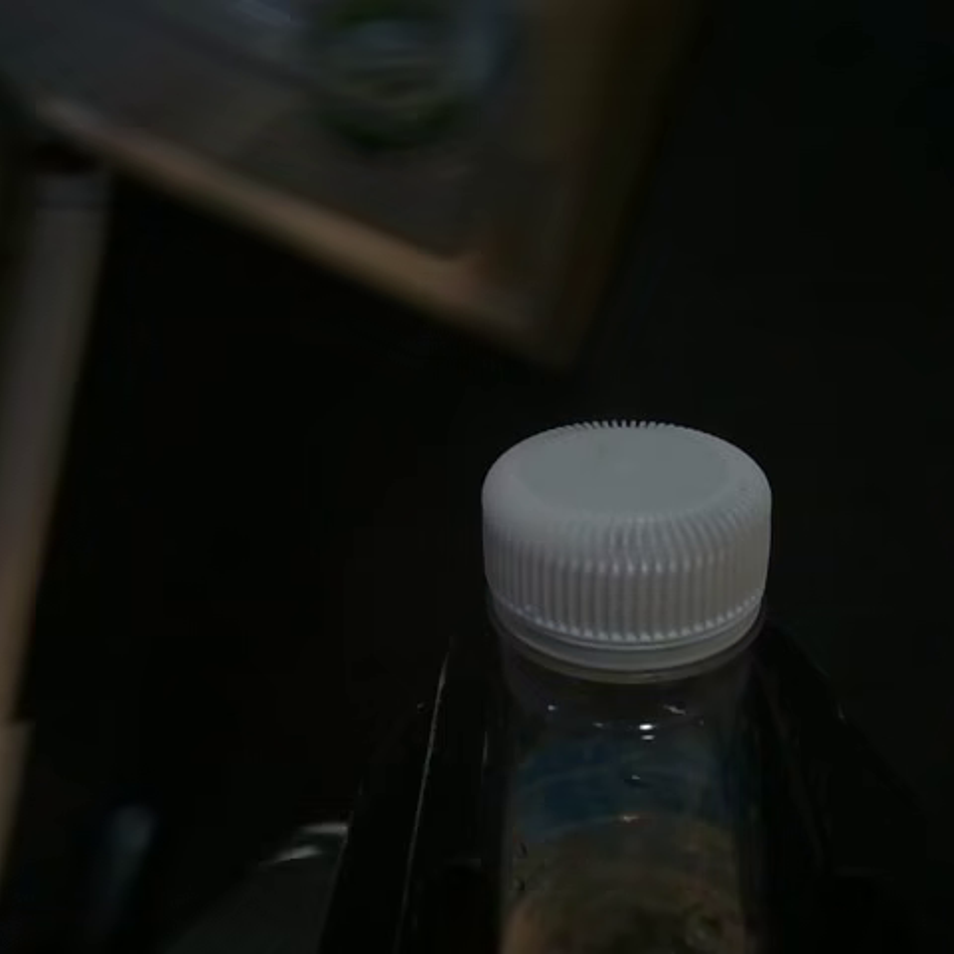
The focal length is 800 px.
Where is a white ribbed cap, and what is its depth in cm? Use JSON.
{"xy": [627, 531], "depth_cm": 6.8}
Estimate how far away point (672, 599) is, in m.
0.069
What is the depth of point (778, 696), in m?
0.078
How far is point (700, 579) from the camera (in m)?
0.070
